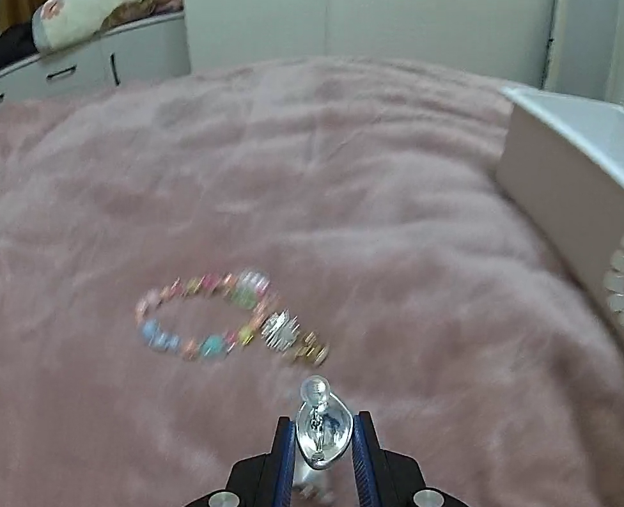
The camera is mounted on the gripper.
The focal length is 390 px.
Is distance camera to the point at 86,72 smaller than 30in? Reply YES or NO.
NO.
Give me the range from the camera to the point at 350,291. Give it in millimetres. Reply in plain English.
The point at 350,291 lies at roughly 243mm from the camera.
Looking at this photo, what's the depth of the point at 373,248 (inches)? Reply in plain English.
Seen from the camera, the point at 373,248 lies at a depth of 10.7in.
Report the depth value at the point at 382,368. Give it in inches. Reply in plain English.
Relative to the camera, the point at 382,368 sits at a depth of 8.0in.
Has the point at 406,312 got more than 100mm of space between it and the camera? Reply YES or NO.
YES.
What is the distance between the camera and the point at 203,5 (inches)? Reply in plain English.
The z-distance from the camera to the point at 203,5 is 35.3in.
